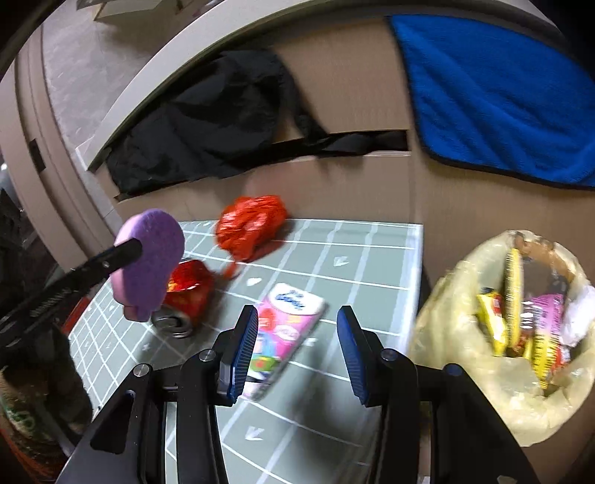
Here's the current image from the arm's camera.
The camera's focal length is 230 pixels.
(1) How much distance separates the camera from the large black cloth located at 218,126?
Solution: 27.6 centimeters
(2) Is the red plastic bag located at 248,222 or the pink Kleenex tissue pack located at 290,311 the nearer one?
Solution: The pink Kleenex tissue pack
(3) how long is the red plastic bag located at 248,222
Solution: 10.1 centimeters
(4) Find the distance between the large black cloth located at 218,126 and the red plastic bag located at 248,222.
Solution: 15.2 centimeters
